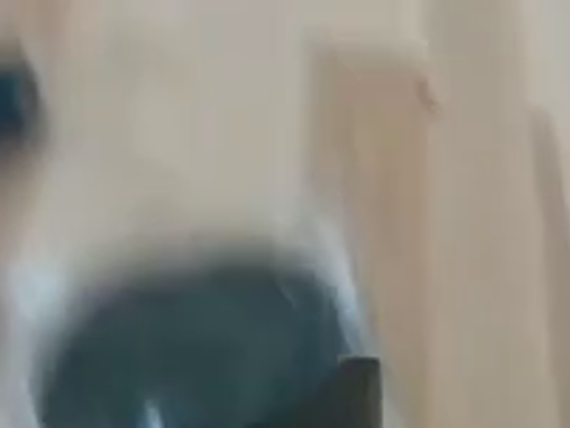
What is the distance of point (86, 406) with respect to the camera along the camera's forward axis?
308 millimetres

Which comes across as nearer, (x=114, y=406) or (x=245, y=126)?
(x=114, y=406)

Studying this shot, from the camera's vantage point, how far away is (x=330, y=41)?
382 millimetres

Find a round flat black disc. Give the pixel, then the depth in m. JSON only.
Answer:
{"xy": [171, 358], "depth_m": 0.316}

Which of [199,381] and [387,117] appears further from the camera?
[387,117]

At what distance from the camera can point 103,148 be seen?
354mm

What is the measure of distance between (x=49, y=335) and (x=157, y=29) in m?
0.130

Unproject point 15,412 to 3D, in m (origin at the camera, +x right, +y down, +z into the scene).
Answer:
(-0.081, 0.061, 0.306)

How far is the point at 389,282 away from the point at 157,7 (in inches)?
5.75

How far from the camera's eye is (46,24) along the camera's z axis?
375 mm

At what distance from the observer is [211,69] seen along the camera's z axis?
373mm

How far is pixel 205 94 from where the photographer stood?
368mm

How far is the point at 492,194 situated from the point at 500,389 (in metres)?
0.080

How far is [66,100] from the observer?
0.362m

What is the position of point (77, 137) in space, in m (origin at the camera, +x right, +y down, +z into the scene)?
(-0.072, -0.028, 0.355)

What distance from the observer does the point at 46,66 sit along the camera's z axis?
14.42 inches

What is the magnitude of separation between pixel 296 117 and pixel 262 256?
6.1 centimetres
